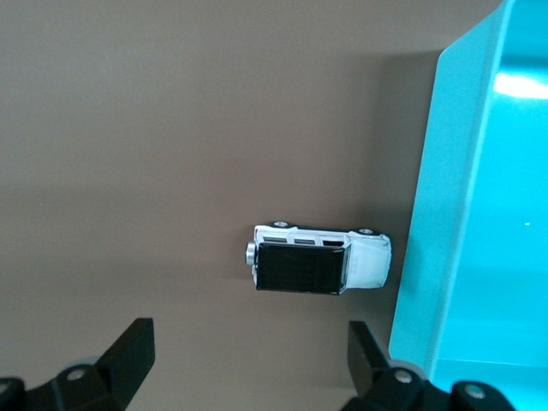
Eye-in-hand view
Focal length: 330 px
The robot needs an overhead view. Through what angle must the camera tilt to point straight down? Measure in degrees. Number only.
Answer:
12
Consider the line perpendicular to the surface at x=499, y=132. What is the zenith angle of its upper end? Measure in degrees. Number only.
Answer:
0
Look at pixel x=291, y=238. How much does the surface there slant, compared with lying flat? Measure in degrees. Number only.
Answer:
82
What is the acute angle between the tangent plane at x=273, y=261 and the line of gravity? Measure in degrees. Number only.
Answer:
88
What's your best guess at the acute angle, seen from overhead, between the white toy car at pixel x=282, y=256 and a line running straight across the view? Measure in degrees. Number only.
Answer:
5
